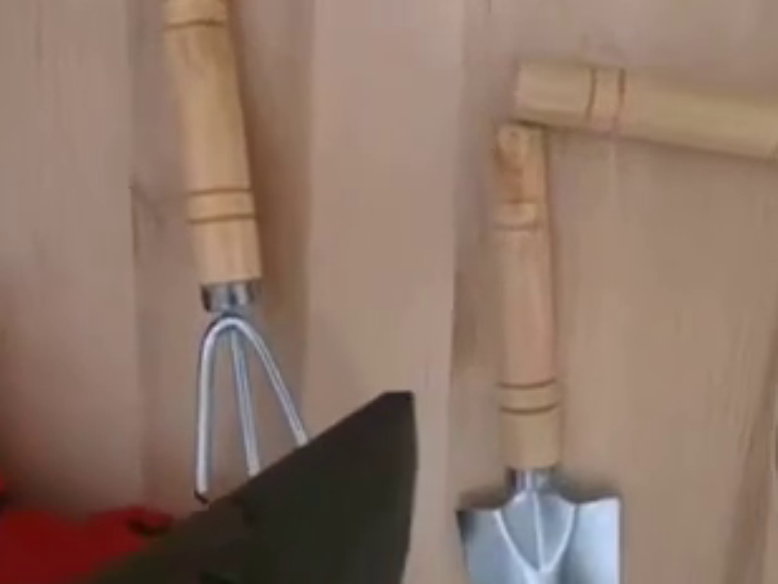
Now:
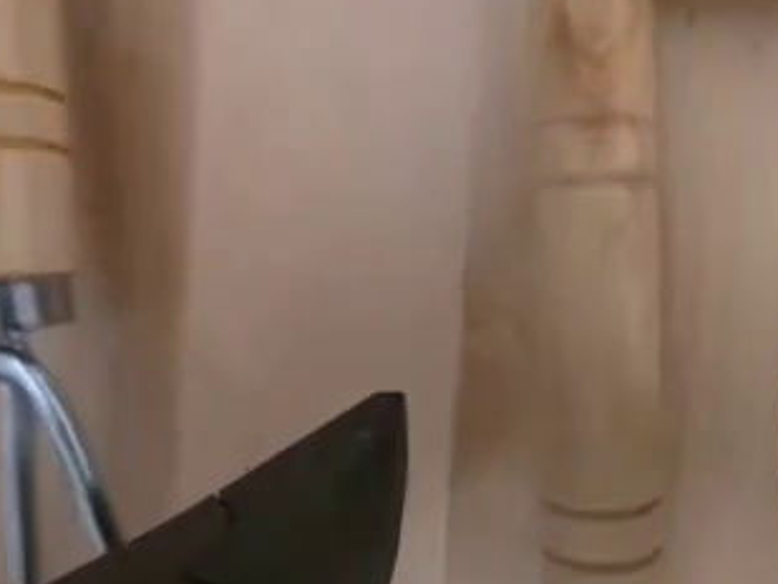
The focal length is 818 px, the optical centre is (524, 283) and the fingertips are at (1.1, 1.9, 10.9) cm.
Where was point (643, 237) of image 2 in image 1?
[540, 254]
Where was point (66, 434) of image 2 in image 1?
[267, 355]
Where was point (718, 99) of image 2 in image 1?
[582, 181]
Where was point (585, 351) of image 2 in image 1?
[513, 308]
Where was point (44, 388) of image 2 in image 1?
[254, 334]
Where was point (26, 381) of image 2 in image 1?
[245, 330]
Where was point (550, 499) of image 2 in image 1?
[498, 380]
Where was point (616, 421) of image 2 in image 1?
[529, 341]
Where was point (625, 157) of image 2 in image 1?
[529, 217]
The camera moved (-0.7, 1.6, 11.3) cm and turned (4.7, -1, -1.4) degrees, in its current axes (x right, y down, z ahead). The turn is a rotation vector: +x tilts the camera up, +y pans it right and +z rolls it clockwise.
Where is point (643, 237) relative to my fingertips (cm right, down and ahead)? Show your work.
Match in image 1: (540, 254)
Lens distortion: small
Without the rotation = (540, 254) rotated by (-4.7, 1, 1.4) degrees = (554, 322)
Parallax in x = 554 - 643 = -89 px
Pixels from centre = 554 - 524 = 30 px
Depth = (focal length × move right - pixels from centre × move ahead) / parallax = (818 × (-0.7) - 30 × 11.3) / (-89) = (-572.6 - 339) / (-89) = -911.6 / (-89) = 10.2 cm
Right of the camera = (x - centre x) × depth / focal length = (643 - 524) × 10.2 / 818 = 1.5 cm
Down from the camera = (y - centre y) × depth / focal length = (237 - 283) × 10.2 / 818 = -0.6 cm
Offset = (right, down, depth) - fingertips = (1.5, -0.6, 10.2) - (1.1, 1.9, 10.9) = (0.4, -2.5, -0.7) cm
Between the fingers? no
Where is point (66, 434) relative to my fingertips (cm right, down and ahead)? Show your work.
Match in image 1: (267, 355)
Lens distortion: small
Without the rotation = (267, 355) rotated by (-4.7, 1, 1.4) degrees = (278, 416)
Parallax in x = 278 - 66 = 212 px
Pixels from centre = 278 - 524 = -246 px
Depth = (focal length × move right - pixels from centre × move ahead) / parallax = (818 × (-0.7) - (-246) × 11.3) / 212 = (-572.6 - (-2779.8)) / 212 = 2207.2 / 212 = 10.4 cm
Right of the camera = (x - centre x) × depth / focal length = (66 - 524) × 10.4 / 818 = -5.8 cm
Down from the camera = (y - centre y) × depth / focal length = (434 - 283) × 10.4 / 818 = 1.9 cm
Offset = (right, down, depth) - fingertips = (-5.8, 1.9, 10.4) - (1.1, 1.9, 10.9) = (-6.9, 0.0, -0.5) cm
Between the fingers? no
